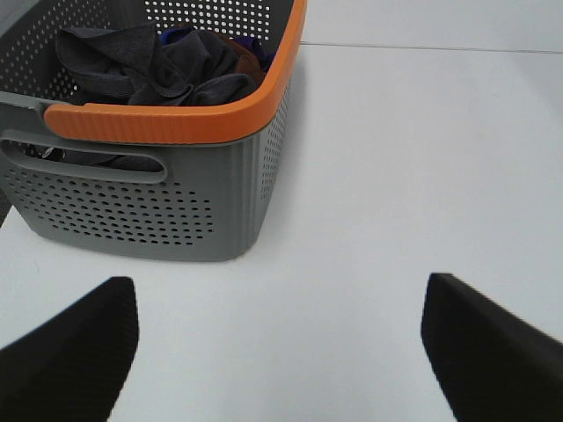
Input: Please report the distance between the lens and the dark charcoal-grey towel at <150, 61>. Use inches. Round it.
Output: Roughly 17 inches.
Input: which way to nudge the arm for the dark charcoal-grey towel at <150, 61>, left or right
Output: Left.
